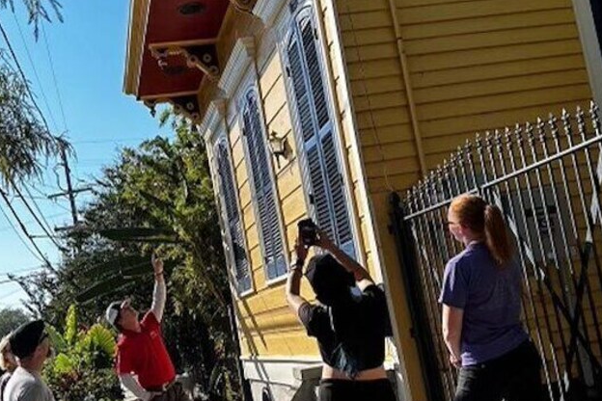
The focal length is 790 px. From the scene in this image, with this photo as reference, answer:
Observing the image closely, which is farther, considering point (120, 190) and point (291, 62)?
point (120, 190)

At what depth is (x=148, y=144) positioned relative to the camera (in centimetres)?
2187

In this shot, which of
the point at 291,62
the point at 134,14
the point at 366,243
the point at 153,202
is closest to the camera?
the point at 366,243

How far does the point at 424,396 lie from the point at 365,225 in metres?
1.30

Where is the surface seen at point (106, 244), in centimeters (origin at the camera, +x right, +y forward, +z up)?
(-692, 2788, -156)

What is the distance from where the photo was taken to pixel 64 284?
2891cm

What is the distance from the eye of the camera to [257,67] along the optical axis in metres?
8.33

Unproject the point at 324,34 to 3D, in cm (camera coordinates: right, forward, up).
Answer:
(18, 615, 129)

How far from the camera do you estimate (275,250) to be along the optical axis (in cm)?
851

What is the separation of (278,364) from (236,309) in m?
2.44

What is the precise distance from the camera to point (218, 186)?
1151cm

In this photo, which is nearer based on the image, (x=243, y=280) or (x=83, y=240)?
(x=243, y=280)

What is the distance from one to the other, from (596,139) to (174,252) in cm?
1306

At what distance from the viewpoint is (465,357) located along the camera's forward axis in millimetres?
3921

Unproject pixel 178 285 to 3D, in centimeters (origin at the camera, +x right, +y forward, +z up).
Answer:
(-253, 1630, -177)

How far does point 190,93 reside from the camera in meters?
11.3

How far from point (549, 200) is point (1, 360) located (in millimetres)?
4157

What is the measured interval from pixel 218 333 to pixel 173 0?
891 cm

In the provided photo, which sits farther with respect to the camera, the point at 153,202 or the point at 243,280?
the point at 153,202

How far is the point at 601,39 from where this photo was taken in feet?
21.5

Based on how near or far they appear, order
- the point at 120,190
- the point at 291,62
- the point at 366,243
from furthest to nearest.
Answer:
the point at 120,190 > the point at 291,62 > the point at 366,243

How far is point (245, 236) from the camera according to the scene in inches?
397

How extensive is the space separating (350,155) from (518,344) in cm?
243
